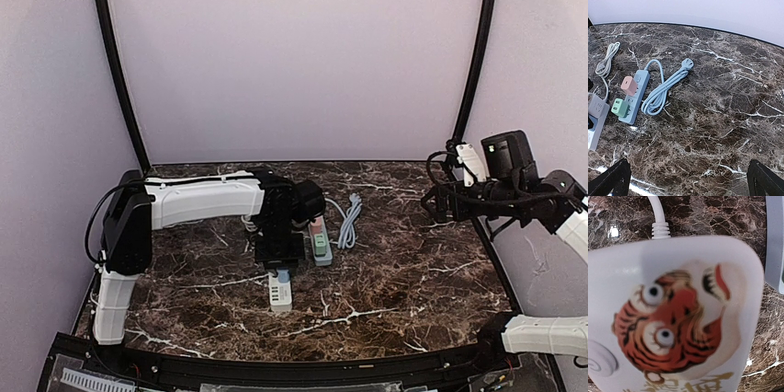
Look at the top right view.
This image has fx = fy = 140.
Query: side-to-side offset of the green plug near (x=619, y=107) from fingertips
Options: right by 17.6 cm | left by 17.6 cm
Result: left by 17.6 cm
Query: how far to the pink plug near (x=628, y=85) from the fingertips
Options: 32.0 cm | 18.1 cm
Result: 32.0 cm
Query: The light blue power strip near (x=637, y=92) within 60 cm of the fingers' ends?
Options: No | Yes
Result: Yes
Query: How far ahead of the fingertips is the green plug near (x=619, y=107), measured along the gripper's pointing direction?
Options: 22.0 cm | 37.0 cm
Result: 22.0 cm
